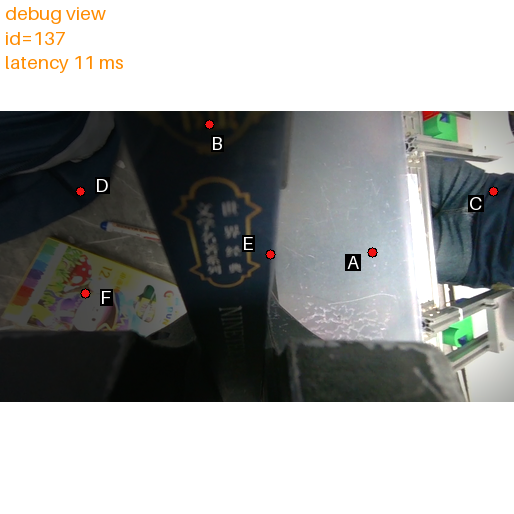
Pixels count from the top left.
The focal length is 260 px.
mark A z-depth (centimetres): 52.7
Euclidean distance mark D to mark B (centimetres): 30.2
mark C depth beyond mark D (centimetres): 45.5
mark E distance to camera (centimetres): 5.7
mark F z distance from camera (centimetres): 28.4
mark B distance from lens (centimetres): 3.8
